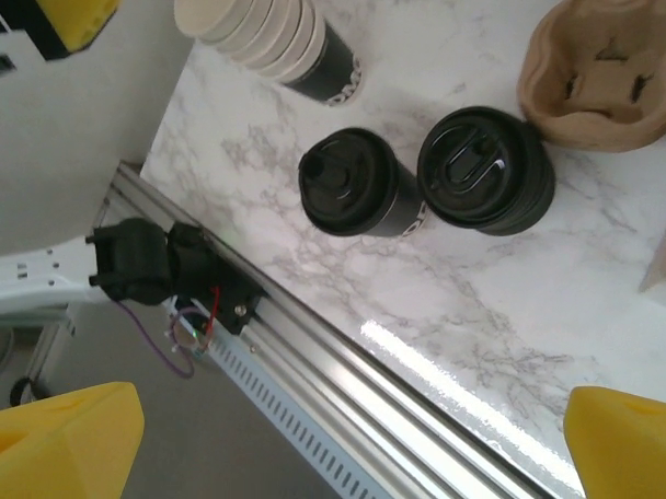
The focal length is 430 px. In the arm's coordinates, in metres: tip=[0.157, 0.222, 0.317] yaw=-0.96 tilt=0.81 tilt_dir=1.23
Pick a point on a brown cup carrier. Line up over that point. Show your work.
Brown cup carrier: pixel (611, 61)
Spot straight below the gripper: (551, 350)
Offset right in the image ≈ 0.065 m
Offset up in the image ≈ 0.216 m
Image right, in the arm's axes = (cos(yaw), sin(yaw)) = (cos(-0.96), sin(-0.96)) = (0.574, -0.819)
Image up, in the arm's axes = (-sin(yaw), cos(yaw)) = (0.819, 0.574)
Move = offset right × image right + offset up × image up = 0.065 × (0.574, -0.819) + 0.216 × (0.819, 0.574) = (0.214, 0.071) m
Goal = tip + move = (0.157, 0.222) + (0.214, 0.071) = (0.371, 0.293) m
Distance to move = √(0.214² + 0.071²) = 0.225 m
Lined up to begin with (within 0.02 m)? 0.225 ≥ 0.02, so no
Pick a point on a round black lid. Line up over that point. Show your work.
Round black lid: pixel (471, 159)
Spot straight below the gripper: (551, 350)
Offset right in the image ≈ -0.027 m
Offset up in the image ≈ 0.132 m
Image right, in the arm's axes = (cos(yaw), sin(yaw)) = (cos(-0.96), sin(-0.96)) = (0.574, -0.819)
Image up, in the arm's axes = (-sin(yaw), cos(yaw)) = (0.819, 0.574)
Move = offset right × image right + offset up × image up = -0.027 × (0.574, -0.819) + 0.132 × (0.819, 0.574) = (0.093, 0.098) m
Goal = tip + move = (0.157, 0.222) + (0.093, 0.098) = (0.250, 0.320) m
Distance to move = √(0.093² + 0.098²) = 0.135 m
Lined up to begin with (within 0.02 m)? 0.135 ≥ 0.02, so no
